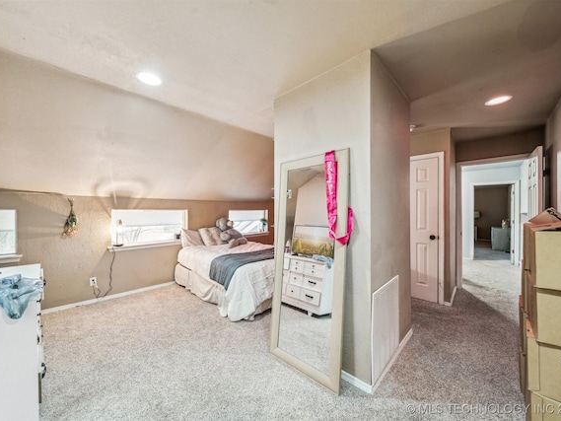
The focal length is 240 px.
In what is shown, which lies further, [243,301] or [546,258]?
[243,301]

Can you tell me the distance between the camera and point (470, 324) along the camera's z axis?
2.80m

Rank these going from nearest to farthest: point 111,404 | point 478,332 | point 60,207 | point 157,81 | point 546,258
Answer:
1. point 546,258
2. point 111,404
3. point 157,81
4. point 478,332
5. point 60,207

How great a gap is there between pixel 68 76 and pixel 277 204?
2257mm

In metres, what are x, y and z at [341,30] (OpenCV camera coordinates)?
(0.38, -1.15, 1.52)

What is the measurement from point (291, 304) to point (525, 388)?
1677 millimetres

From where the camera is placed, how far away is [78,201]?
11.0ft

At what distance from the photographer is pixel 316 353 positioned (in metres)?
1.91

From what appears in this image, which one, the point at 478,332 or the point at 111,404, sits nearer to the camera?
the point at 111,404

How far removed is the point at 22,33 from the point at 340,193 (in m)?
2.46

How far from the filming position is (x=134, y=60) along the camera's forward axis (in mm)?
1829

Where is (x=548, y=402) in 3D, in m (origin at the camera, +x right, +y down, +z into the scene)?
(1.42, 1.02, 1.32)

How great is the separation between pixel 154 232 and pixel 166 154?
1.66 metres

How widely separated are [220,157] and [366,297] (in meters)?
3.07

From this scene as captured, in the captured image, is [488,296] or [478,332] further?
[488,296]

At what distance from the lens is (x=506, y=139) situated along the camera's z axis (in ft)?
11.9

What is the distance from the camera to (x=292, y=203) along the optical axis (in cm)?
217

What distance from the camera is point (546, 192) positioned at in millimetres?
2748

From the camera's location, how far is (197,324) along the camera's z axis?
9.02 ft

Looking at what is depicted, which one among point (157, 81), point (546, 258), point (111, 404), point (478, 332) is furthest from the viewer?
point (478, 332)

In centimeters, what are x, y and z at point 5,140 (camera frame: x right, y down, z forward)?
(-287, -73, 235)

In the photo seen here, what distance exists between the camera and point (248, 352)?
2227mm

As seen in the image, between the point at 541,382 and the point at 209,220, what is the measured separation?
462cm
